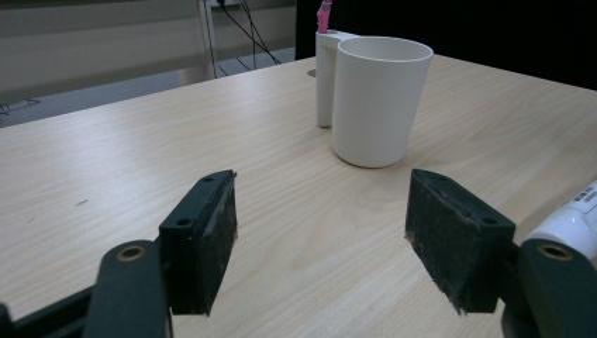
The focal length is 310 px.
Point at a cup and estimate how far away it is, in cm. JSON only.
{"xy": [380, 64], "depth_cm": 21.9}
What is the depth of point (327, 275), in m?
0.19
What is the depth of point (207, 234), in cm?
7.5
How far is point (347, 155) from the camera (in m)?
0.28
